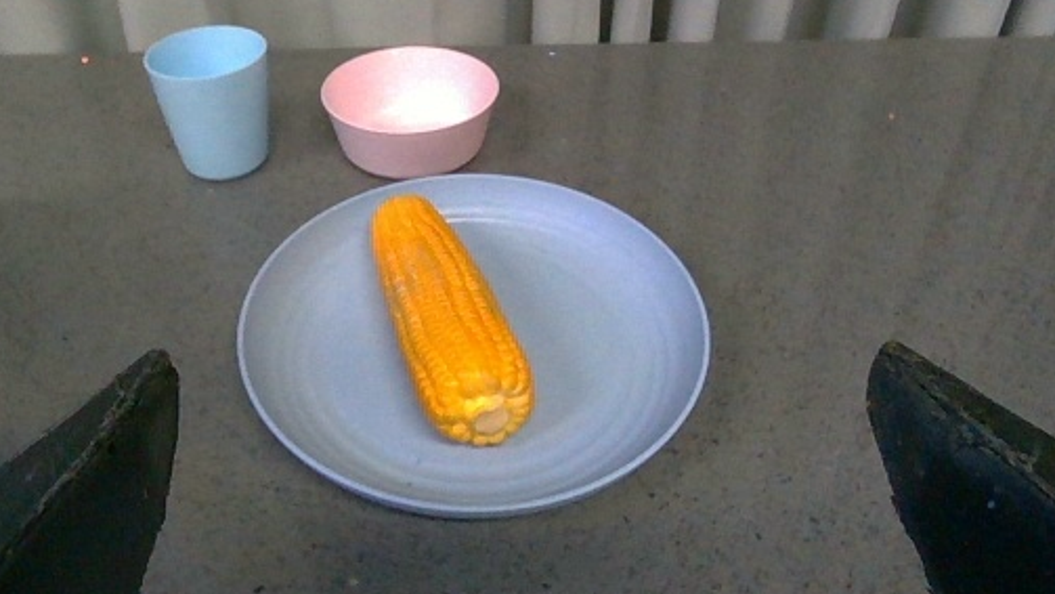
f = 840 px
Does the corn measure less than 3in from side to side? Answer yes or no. yes
